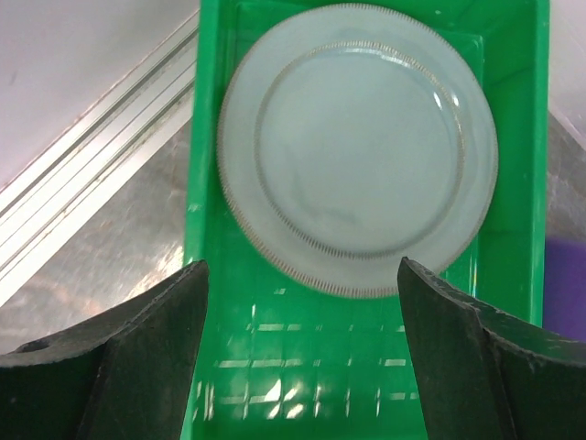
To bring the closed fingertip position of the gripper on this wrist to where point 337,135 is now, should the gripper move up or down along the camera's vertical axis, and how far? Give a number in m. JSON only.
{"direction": "up", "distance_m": 0.085}

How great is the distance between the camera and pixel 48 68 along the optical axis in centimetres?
25.3

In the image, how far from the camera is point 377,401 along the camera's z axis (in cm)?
30.8

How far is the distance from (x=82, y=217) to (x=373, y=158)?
0.719 ft

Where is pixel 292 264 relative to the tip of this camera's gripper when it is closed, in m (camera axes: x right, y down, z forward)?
(-0.004, 0.012, 0.133)

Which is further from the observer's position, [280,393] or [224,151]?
[280,393]

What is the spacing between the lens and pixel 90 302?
0.284 m

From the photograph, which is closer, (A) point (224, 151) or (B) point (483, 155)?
(A) point (224, 151)

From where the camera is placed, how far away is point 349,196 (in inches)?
11.91

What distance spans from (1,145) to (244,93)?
0.168m

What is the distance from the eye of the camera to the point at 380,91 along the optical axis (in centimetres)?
30.8

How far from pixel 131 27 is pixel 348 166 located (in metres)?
0.189

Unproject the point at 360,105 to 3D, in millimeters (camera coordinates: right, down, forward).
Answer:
(53, -89, 306)

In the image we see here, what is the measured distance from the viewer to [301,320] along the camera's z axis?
0.302 m

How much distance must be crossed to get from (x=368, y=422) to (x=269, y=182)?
20.1cm

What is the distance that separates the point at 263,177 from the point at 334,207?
0.059 m

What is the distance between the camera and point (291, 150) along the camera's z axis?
0.296m

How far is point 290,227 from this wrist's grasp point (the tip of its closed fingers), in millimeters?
141

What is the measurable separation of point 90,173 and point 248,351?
18.1 centimetres

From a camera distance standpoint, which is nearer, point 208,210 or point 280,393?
point 208,210

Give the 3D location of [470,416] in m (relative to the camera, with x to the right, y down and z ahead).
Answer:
(0.039, 0.043, 0.084)

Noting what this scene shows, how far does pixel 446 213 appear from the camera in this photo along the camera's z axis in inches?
12.12

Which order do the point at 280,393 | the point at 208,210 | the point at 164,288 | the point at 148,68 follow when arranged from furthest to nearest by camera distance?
the point at 148,68, the point at 280,393, the point at 208,210, the point at 164,288

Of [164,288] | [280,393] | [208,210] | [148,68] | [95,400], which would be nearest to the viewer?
[95,400]

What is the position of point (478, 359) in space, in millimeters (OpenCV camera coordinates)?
(39, 29, 80)

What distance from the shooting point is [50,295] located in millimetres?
281

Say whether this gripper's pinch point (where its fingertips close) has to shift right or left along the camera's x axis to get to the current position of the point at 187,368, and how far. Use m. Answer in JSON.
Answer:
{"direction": "left", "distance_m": 0.036}
